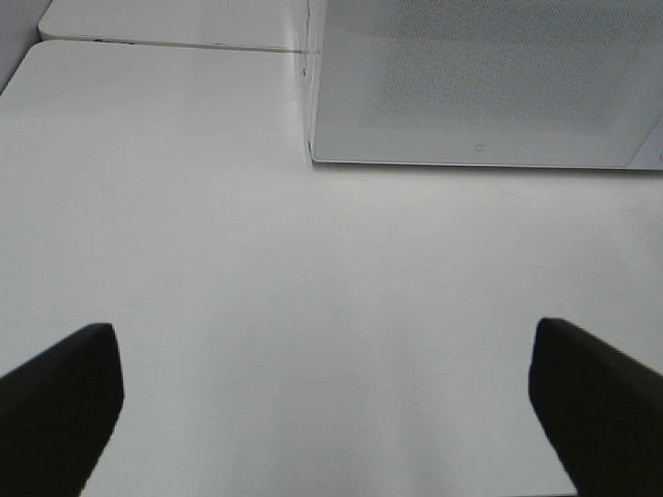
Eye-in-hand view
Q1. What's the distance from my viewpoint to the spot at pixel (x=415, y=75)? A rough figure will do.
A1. 17 in

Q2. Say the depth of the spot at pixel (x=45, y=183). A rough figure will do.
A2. 19 in

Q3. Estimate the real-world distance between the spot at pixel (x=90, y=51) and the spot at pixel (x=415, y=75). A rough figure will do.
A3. 17 in

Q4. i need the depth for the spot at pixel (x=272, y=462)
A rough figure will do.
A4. 13 in

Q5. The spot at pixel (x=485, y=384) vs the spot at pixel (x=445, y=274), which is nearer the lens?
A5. the spot at pixel (x=485, y=384)

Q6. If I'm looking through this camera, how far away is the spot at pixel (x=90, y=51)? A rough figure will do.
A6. 25 in

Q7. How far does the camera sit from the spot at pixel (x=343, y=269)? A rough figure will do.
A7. 17 in

